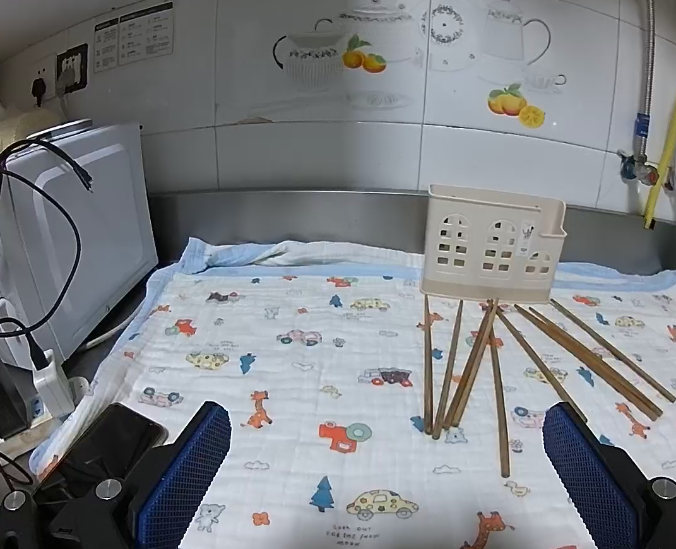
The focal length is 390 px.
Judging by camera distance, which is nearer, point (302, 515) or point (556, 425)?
point (556, 425)

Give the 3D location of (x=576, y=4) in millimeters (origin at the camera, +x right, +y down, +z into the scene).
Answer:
(368, -456, 433)

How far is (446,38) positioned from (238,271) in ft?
1.59

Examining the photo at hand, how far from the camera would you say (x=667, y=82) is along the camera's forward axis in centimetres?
45.2

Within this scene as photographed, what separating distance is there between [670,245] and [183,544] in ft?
2.94

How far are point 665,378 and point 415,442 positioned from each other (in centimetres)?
33.5

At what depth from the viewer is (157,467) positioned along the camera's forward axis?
74 millimetres

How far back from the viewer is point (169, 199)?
2.032 ft

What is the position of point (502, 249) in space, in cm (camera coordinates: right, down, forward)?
(21.5, -3.5, 48.0)

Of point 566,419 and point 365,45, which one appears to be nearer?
point 566,419

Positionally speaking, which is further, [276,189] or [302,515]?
[276,189]

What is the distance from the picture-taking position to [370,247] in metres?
0.62

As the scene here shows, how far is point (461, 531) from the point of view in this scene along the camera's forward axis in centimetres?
22.5

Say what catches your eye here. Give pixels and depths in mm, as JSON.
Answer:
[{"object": "chopsticks", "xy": [471, 368], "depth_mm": 387}, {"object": "holder", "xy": [493, 249], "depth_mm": 483}]

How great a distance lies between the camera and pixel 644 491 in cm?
5.2

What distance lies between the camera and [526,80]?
0.51 metres

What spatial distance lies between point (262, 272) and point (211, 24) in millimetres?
418

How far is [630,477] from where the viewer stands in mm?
58
